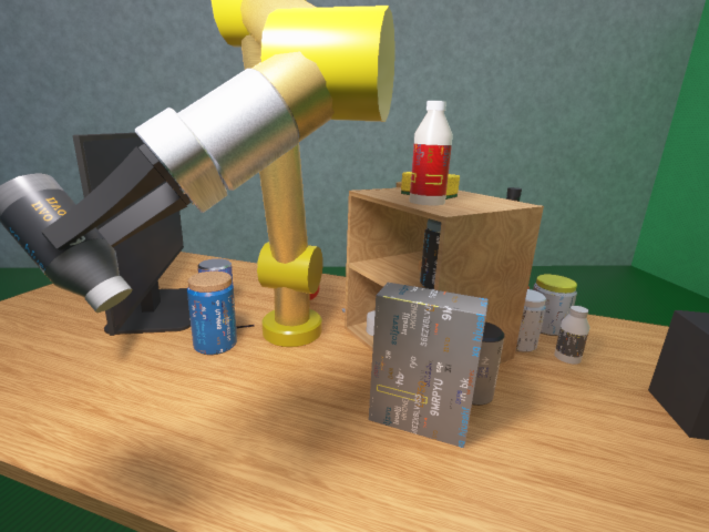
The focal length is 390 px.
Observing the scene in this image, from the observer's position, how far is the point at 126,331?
2.629 feet

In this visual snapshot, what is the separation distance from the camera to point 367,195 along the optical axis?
71.5 centimetres

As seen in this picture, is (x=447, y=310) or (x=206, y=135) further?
(x=447, y=310)

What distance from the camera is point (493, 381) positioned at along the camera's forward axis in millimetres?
624

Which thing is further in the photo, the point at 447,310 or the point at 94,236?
the point at 447,310

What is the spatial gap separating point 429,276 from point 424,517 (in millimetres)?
351

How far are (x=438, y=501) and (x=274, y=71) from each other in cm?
48.9

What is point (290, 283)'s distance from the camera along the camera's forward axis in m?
0.75

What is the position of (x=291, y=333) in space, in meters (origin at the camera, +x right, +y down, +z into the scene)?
(-0.122, 0.131, 0.769)

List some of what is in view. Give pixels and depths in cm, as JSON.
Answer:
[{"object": "box", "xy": [425, 360], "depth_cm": 52.7}, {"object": "bottle", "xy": [431, 156], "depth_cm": 61.9}, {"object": "jar", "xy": [212, 311], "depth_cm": 71.0}]

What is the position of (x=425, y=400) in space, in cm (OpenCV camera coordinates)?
(9.9, 18.6, 54.6)

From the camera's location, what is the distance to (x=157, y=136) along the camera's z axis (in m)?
0.28

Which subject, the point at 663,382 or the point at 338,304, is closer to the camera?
the point at 663,382

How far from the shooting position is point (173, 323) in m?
0.84

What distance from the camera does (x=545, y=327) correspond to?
860 mm

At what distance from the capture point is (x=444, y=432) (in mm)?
550

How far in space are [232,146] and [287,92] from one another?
65mm

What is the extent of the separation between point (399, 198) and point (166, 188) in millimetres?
423
